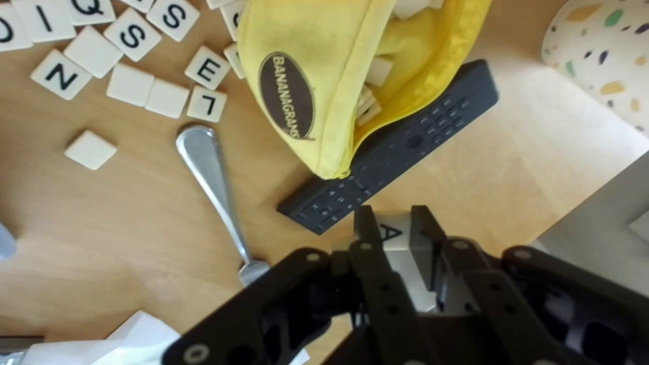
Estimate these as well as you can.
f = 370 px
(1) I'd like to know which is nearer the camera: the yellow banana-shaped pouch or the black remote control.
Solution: The yellow banana-shaped pouch sits closer.
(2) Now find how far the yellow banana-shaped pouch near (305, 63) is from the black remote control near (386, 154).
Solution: I'd say 4.0in.
